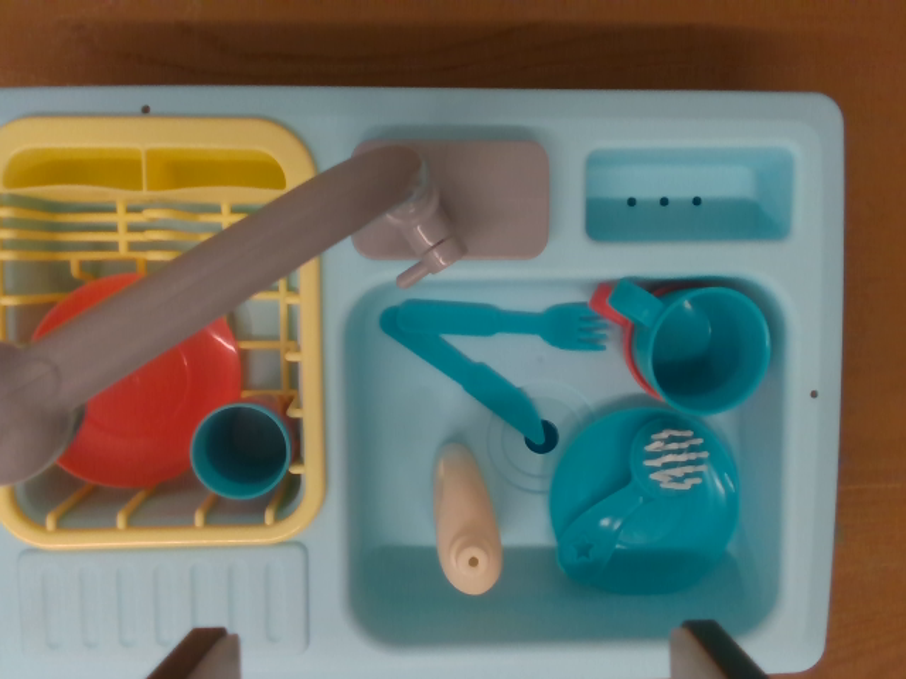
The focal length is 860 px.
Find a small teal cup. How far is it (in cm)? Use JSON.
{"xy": [700, 347], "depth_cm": 43.1}
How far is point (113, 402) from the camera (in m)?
0.408
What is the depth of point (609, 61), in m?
0.479
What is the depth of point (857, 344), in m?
0.500
